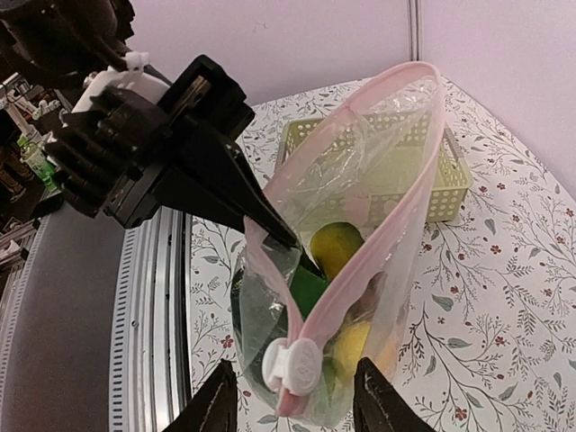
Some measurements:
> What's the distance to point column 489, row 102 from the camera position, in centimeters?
About 59 cm
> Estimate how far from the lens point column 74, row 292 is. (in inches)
About 20 in
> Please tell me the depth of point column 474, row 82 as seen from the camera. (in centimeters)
About 62 cm
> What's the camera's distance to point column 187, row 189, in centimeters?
About 14 cm
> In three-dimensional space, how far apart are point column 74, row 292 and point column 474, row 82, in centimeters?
About 103 cm
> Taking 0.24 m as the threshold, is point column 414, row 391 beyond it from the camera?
Yes
